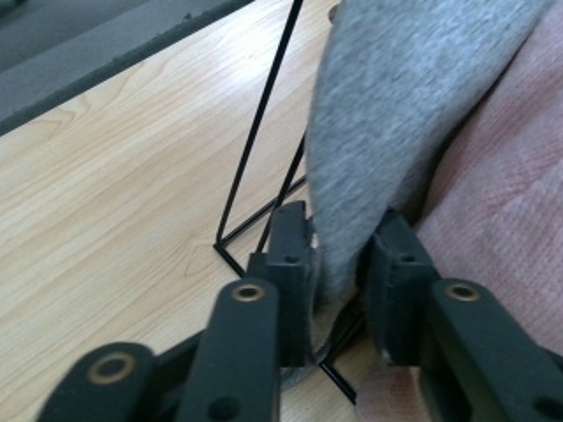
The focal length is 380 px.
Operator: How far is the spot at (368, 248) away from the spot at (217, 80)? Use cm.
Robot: 26.5
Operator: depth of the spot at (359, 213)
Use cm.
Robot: 8.0
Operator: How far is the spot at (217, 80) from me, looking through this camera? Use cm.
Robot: 31.5
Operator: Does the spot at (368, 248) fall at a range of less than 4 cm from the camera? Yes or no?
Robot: no
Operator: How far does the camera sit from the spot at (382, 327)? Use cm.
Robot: 7.9
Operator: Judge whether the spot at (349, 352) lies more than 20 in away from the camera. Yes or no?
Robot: no
